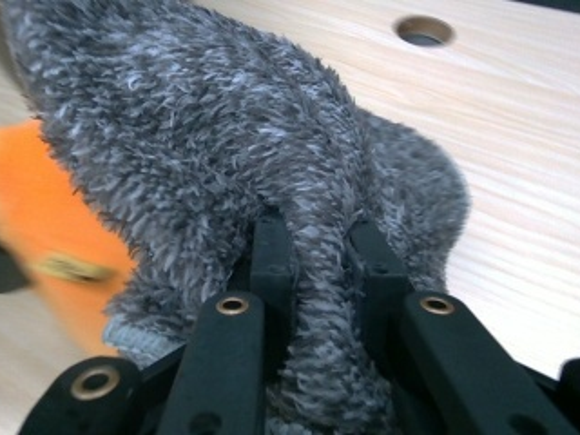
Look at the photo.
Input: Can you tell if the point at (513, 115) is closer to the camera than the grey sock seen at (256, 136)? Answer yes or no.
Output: no
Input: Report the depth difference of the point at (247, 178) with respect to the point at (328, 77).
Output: -1 inch
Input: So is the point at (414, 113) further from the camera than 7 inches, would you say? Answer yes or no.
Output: yes
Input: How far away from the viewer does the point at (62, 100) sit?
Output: 4 inches
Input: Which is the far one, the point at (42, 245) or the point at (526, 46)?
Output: the point at (526, 46)
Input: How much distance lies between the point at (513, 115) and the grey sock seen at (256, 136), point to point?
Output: 10 inches
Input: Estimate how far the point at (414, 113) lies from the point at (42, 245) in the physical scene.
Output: 10 inches
